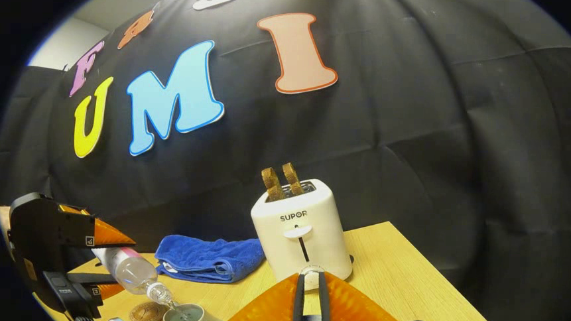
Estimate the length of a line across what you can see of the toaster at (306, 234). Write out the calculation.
Real span ≈ 11.5 cm
Edges: (262, 248), (341, 224)
Apparent span = √((341 - 262)² + (248 - 224)²) = 83 px
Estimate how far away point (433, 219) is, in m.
0.481
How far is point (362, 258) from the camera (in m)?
0.359
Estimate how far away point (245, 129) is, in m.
0.482
